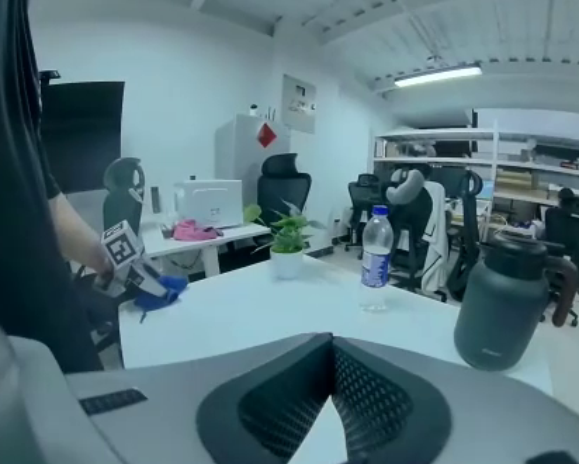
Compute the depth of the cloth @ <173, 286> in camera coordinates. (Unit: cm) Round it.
~56 cm
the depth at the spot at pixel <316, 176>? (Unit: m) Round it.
~2.66 m
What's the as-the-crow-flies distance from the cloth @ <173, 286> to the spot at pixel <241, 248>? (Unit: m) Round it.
~1.10 m
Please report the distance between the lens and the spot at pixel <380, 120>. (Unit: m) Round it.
~3.48 m
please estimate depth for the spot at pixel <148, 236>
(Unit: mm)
~1077 mm
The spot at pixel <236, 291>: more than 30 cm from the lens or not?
Yes
